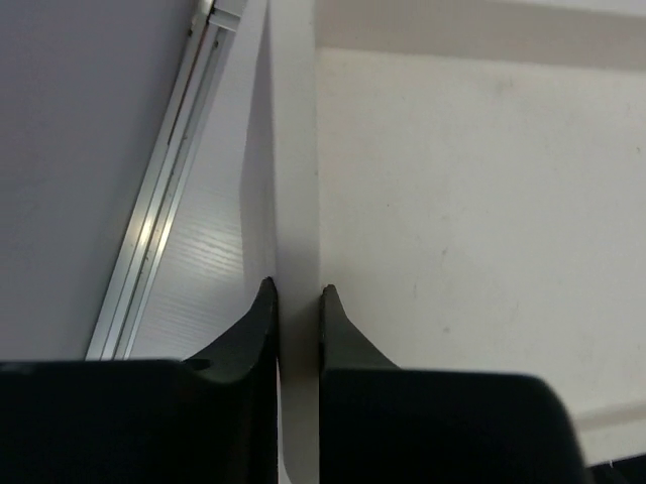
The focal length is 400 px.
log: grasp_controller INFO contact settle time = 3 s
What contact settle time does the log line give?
3 s

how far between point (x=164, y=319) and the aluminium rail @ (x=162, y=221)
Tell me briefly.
Straight line: 0.094 metres.

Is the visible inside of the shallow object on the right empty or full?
The part that can be seen is empty, apart from a few marks on its surface.

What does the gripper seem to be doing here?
Gripping the edge of a white tray-like object

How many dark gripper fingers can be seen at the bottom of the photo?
Two

